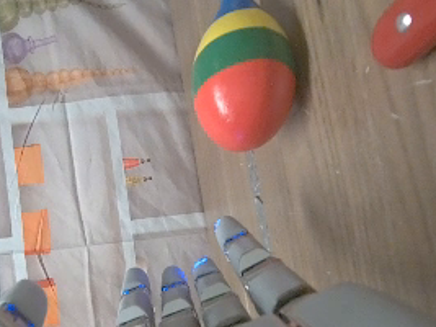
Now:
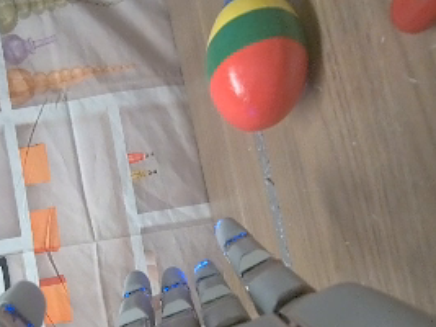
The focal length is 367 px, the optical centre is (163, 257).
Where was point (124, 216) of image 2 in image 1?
[117, 222]
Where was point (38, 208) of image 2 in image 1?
[30, 209]
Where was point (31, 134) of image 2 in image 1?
[27, 135]
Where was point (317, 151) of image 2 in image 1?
[303, 175]
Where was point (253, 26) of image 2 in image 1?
[239, 46]
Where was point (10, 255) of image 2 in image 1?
[0, 256]
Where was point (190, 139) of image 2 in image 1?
[187, 147]
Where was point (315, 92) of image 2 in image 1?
[302, 115]
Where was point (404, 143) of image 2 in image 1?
[385, 178]
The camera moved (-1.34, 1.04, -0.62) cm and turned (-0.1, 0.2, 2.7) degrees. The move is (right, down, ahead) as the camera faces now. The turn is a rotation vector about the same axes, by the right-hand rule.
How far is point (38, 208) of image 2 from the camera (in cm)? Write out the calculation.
Match in image 1: (30, 209)
Lens distortion: small, but non-square pixels can throw off triangulation
Depth by eye ≈ 53.9 cm
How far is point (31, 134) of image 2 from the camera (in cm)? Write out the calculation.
Match in image 1: (27, 135)
Lens distortion: small, but non-square pixels can throw off triangulation
Depth by eye ≈ 54.9 cm
